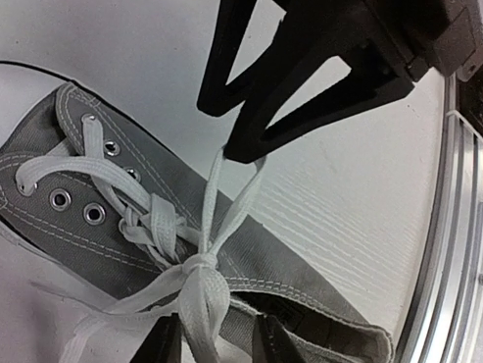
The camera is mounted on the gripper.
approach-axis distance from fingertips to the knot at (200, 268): 1.6cm.
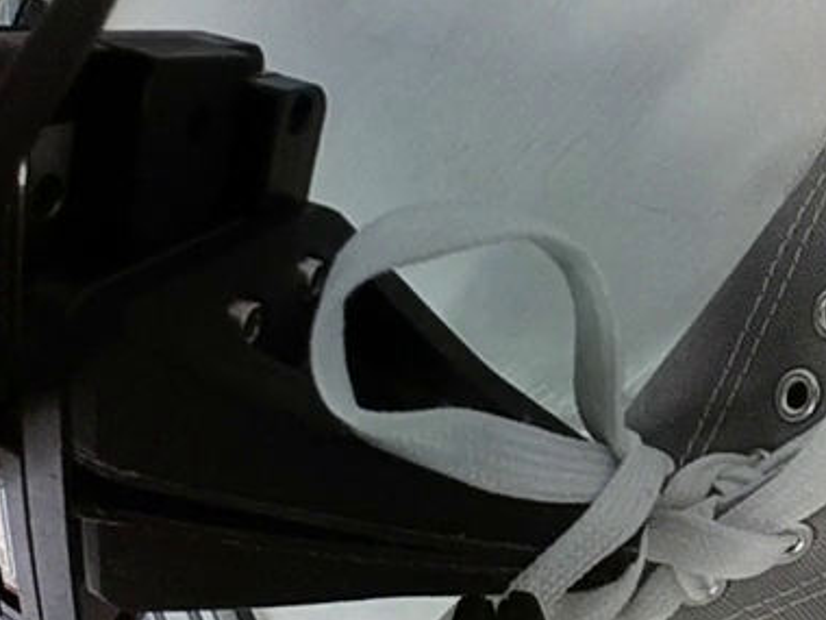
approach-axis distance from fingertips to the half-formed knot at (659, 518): 2.2cm.
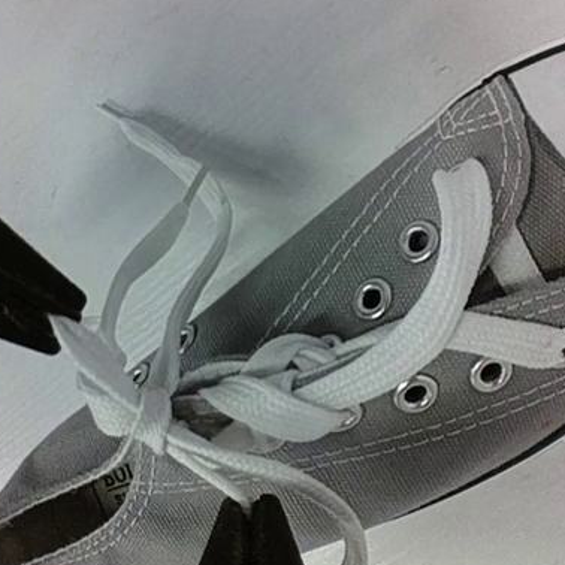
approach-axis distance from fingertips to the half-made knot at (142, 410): 0.8cm.
